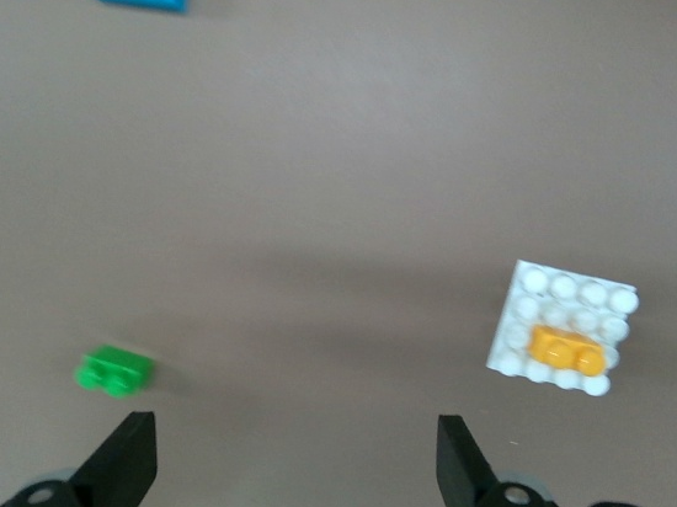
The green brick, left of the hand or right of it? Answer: left
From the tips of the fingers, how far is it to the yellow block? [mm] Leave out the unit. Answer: 402
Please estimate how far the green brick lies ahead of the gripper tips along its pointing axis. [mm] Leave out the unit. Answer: 358
